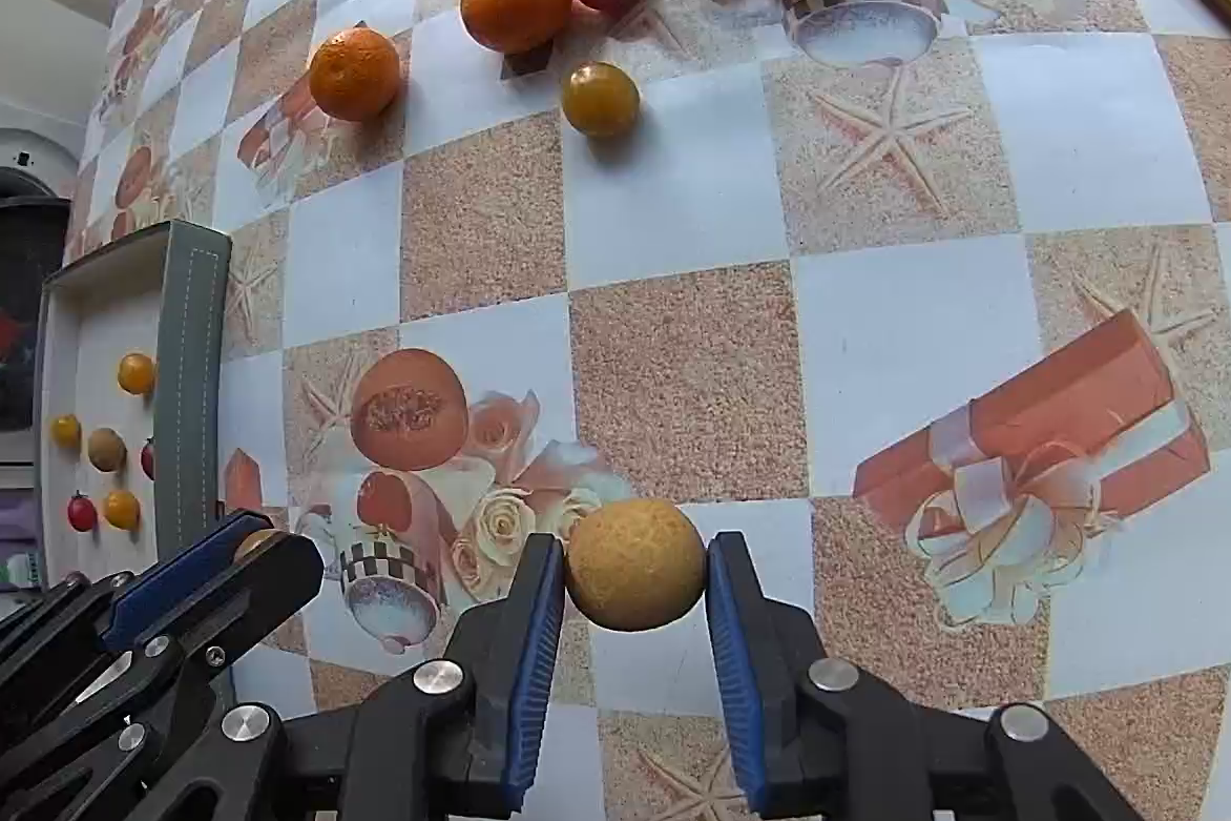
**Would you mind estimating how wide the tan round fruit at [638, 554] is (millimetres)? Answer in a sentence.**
Edge to edge, the tan round fruit at [638, 554] spans 25 millimetres.

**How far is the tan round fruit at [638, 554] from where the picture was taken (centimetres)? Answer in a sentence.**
In this image, the depth of the tan round fruit at [638, 554] is roughly 11.1 centimetres.

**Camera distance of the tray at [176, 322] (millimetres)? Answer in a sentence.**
The camera sees the tray at [176, 322] at a depth of 226 millimetres.

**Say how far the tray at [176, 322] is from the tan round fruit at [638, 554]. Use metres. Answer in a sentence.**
The estimated distance from the tan round fruit at [638, 554] to the tray at [176, 322] is 0.234 metres.

